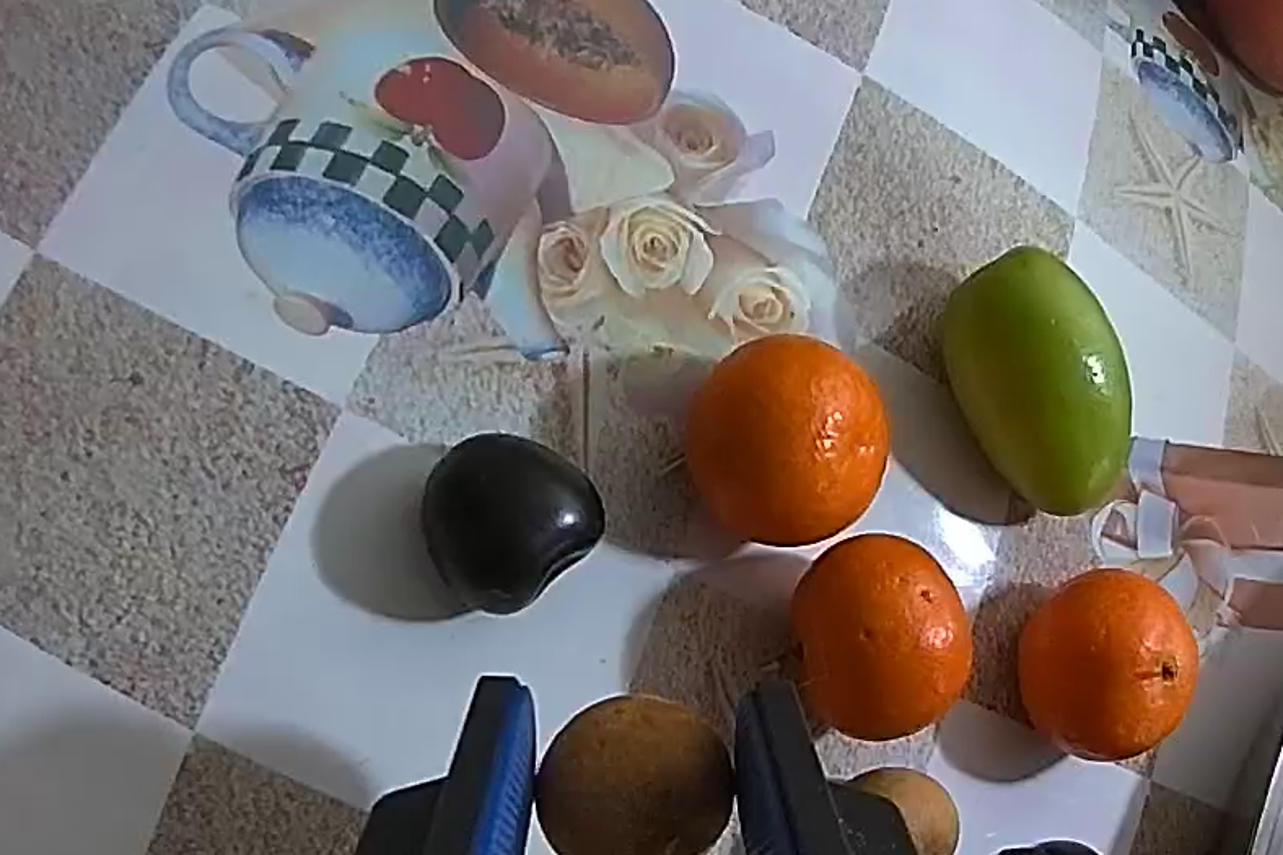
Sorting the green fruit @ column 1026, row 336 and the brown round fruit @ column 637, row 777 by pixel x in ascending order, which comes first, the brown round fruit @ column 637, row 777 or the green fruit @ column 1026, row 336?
the brown round fruit
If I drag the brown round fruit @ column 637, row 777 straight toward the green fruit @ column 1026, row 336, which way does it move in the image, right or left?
right
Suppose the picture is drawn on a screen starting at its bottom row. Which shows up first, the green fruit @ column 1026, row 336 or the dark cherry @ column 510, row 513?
the dark cherry
